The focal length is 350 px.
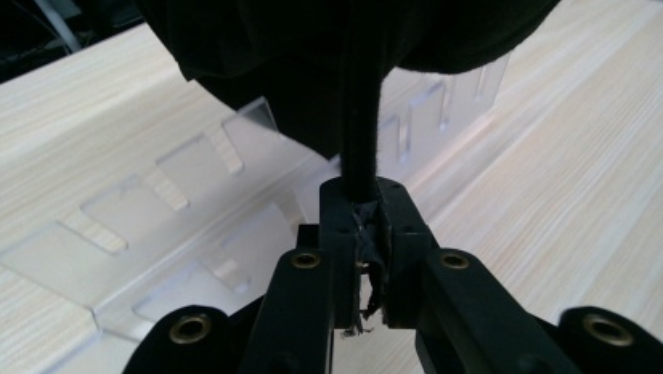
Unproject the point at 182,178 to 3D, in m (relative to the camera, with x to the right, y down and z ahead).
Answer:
(-0.080, -0.004, 0.187)

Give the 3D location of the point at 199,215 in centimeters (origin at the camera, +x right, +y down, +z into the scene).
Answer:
(-8.0, 1.8, 21.2)

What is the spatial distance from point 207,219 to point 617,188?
263 mm

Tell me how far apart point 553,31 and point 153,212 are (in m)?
0.382

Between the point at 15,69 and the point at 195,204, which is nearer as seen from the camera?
the point at 195,204

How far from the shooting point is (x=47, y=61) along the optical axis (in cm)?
157.8

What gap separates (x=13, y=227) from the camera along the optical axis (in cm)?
24.4

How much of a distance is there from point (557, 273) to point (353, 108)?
176mm

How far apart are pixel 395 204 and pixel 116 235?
15.8 centimetres

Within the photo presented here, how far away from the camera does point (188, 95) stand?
0.322 metres

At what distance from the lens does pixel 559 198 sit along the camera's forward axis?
223 millimetres

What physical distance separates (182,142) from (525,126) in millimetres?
270

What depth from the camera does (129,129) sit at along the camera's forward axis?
29.9 centimetres

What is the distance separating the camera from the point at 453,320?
0.060m

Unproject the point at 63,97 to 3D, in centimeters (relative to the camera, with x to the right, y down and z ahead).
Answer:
(-26.1, -8.8, 33.7)

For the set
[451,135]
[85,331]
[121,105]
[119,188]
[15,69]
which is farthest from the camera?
[15,69]

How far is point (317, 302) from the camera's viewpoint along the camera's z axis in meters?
0.061

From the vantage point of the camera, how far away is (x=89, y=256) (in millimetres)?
174

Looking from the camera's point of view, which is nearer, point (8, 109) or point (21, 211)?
point (21, 211)

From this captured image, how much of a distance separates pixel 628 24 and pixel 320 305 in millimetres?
432

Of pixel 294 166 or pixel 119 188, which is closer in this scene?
pixel 119 188

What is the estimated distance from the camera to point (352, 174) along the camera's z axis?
96 millimetres

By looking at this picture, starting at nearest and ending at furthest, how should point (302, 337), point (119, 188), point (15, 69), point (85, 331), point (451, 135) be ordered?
point (302, 337)
point (119, 188)
point (85, 331)
point (451, 135)
point (15, 69)
